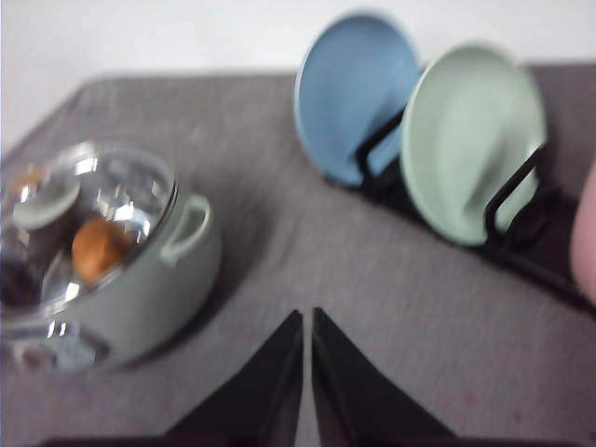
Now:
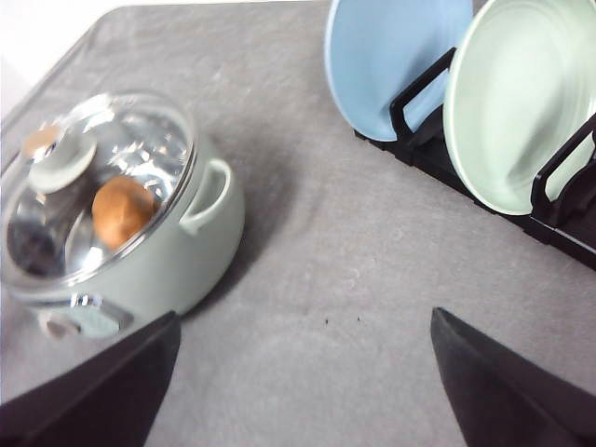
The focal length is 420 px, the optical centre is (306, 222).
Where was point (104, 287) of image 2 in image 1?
[82, 316]
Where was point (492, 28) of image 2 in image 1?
[438, 82]
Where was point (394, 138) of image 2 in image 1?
[360, 182]
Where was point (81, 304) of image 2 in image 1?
[58, 334]
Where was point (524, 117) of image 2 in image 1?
[472, 159]
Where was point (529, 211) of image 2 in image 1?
[483, 242]
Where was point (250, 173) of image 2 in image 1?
[227, 216]
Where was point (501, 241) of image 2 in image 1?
[461, 269]
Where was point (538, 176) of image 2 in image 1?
[488, 208]
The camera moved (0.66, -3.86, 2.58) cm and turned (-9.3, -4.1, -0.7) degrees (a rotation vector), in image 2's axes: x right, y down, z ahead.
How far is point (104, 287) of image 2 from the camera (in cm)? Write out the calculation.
Match in image 1: (82, 316)
Lens distortion: small
Without the rotation = (82, 316) rotated by (9.3, 4.1, 0.7) degrees = (123, 242)
Shift in y = 242 − 287 = -45 px
Pixels from centre = 242 − 222 = 20 px
Depth = (focal length × move down − pixels from centre × move ahead) / shift = (420 × (-3.86) − 20 × 2.58) / (-45) = (-1621.2 − 51.6) / (-45) = -1672.8 / (-45) = 37.2 cm
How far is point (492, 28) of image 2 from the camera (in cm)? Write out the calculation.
Match in image 1: (438, 82)
Lens distortion: small
Without the rotation = (438, 82) rotated by (9.3, 4.1, 0.7) degrees = (485, -2)
Shift in y = -2 − 28 = -30 px
Pixels from centre = -2 − 222 = -224 px
Depth = (focal length × move down − pixels from centre × move ahead) / shift = (420 × (-3.86) − (-224) × 2.58) / (-30) = (-1621.2 − (-577.92)) / (-30) = -1043.28 / (-30) = 34.8 cm
